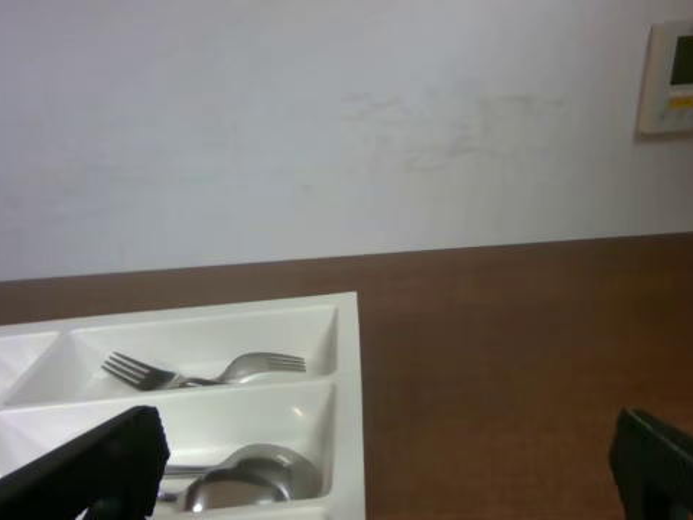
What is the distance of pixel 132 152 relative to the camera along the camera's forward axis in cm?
60.0

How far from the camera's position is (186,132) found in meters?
0.59

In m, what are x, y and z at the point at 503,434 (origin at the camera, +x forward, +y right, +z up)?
(0.329, 0.113, -0.125)

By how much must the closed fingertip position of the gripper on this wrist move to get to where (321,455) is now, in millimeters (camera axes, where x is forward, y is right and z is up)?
(231, -24, -101)

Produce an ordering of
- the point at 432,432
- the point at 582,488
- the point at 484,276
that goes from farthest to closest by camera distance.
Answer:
the point at 484,276
the point at 432,432
the point at 582,488

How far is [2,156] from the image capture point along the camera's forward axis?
611 mm

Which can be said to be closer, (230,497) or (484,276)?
(230,497)

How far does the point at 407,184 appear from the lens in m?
0.60

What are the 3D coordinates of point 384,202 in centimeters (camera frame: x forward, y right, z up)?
(61.3, 5.1, 7.5)

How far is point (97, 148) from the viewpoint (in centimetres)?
60.0

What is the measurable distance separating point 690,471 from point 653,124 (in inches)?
23.92

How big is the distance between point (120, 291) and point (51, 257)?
0.14 m

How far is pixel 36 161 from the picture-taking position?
2.005 feet

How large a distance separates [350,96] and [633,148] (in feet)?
1.18

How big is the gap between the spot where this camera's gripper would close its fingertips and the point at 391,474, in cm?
24.2

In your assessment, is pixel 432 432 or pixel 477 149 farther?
pixel 477 149

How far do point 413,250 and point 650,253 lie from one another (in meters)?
0.30

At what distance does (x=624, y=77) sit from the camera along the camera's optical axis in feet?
1.73

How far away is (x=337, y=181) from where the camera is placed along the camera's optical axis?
23.76 inches

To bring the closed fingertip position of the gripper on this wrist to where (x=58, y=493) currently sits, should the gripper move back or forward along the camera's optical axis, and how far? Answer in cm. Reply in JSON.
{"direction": "back", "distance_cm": 2.5}

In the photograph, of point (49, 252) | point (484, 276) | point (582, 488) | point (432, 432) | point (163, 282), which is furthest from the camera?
point (49, 252)

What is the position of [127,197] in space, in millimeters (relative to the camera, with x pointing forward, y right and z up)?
(626, -281, 81)

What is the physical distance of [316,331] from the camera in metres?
0.43

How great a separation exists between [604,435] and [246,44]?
0.52 m

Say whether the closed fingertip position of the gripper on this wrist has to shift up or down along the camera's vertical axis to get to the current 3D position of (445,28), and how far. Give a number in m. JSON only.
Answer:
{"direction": "up", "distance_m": 0.296}

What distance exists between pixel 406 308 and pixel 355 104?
250 millimetres

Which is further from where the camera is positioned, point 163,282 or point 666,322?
point 163,282
